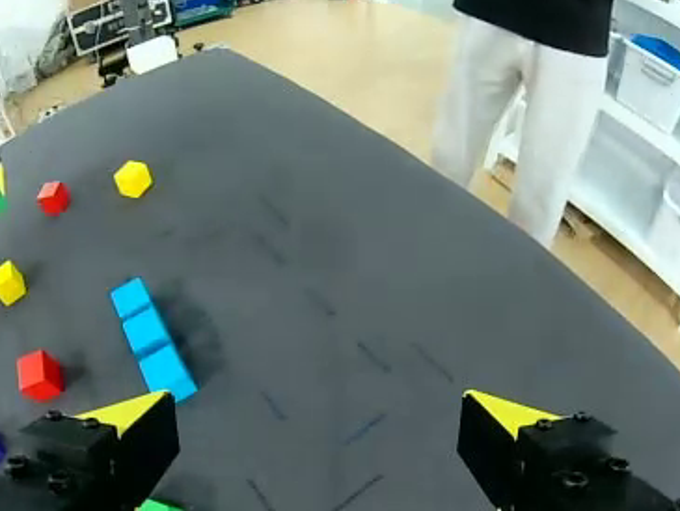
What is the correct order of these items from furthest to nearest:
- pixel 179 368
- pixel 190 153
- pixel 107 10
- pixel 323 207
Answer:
pixel 107 10
pixel 190 153
pixel 323 207
pixel 179 368

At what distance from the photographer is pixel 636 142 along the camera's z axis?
1321mm

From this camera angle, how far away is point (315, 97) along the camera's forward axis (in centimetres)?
56.8

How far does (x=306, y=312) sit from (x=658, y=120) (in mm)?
1283

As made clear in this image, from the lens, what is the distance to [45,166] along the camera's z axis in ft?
1.576

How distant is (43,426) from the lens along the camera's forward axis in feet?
0.214

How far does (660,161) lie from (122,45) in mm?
4101

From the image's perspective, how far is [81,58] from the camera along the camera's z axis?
3155 millimetres

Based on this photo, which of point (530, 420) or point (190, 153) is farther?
point (190, 153)

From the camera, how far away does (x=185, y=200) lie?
0.417m

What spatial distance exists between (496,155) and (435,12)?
254.9cm

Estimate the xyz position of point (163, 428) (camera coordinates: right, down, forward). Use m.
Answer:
(-0.051, 0.050, 0.098)

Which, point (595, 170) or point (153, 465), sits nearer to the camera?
point (153, 465)

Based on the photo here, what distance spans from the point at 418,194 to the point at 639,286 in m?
1.325

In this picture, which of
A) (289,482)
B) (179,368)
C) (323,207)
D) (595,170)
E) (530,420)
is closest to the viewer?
(530,420)

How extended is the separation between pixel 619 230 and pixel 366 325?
131.4 centimetres

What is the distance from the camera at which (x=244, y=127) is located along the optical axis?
0.514m

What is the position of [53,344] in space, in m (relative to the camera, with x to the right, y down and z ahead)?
(-0.269, 0.083, 0.292)

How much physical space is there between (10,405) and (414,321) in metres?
0.379

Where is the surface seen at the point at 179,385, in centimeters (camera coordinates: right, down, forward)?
(-11.4, 9.3, 25.5)

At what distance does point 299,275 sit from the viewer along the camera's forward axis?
349 millimetres

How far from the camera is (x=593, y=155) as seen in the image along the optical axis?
139.1cm

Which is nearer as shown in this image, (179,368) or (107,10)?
(179,368)
